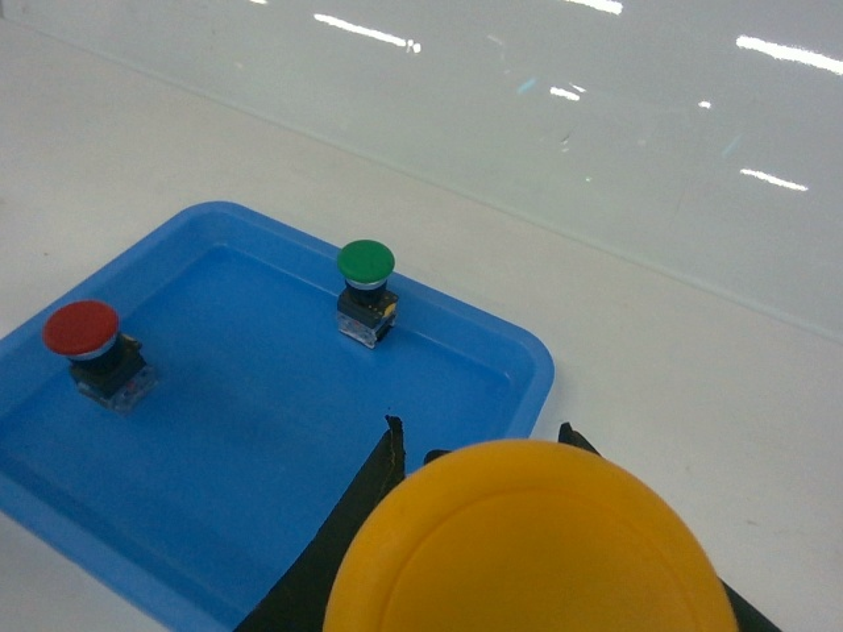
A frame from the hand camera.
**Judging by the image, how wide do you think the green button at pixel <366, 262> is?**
1.4 in

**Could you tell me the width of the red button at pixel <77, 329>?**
1.5 in

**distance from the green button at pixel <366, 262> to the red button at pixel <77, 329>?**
6.7 in

